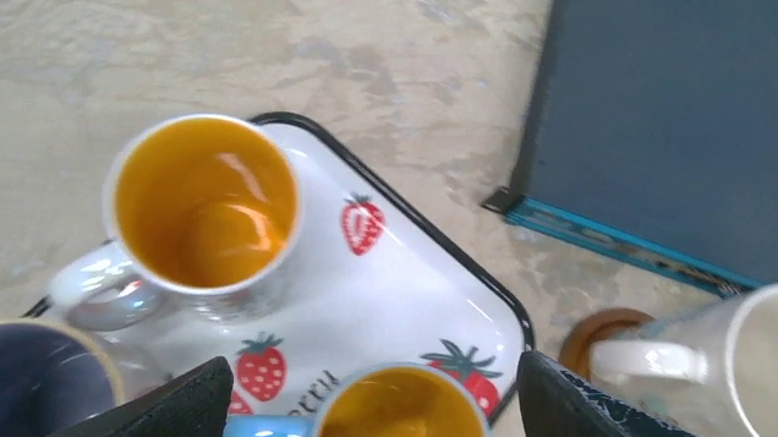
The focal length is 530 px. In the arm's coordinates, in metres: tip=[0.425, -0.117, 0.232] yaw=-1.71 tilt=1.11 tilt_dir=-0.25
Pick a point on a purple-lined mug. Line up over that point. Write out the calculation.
Purple-lined mug: pixel (25, 376)
Spot straight below the gripper: (340, 384)
Offset right in the image: about -0.160 m
Offset up in the image: about 0.005 m
Image right, in the arm's axes = (cos(yaw), sin(yaw)) = (cos(-1.71), sin(-1.71)) = (-0.139, -0.990)
Image up, in the arm's axes = (-sin(yaw), cos(yaw)) = (0.990, -0.139)
Move = offset right * image right + offset up * image up = -0.160 * (-0.139, -0.990) + 0.005 * (0.990, -0.139) = (0.027, 0.158) m
Target = tip + move = (0.425, -0.117) + (0.027, 0.158) = (0.452, 0.041) m
Length of the move = sqrt(0.027^2 + 0.158^2) = 0.160 m
Lined up before the move (within 0.02 m)? 0.160 >= 0.02, so no
